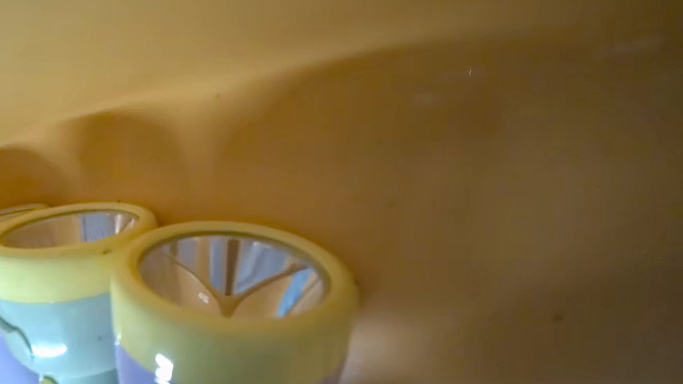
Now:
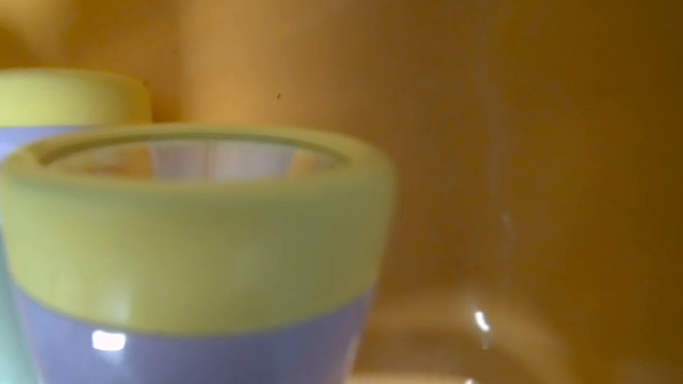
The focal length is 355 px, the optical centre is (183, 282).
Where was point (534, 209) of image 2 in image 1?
out of view
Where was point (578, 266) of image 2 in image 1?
out of view
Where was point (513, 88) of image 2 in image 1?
out of view
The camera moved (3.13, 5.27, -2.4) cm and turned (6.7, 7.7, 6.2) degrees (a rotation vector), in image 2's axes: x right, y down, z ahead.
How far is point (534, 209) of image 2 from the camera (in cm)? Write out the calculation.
In image 1: out of view, so can't triangulate
Depth by eye ≈ 7.6 cm
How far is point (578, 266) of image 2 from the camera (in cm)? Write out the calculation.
In image 1: out of view, so can't triangulate
Depth by eye ≈ 7.6 cm
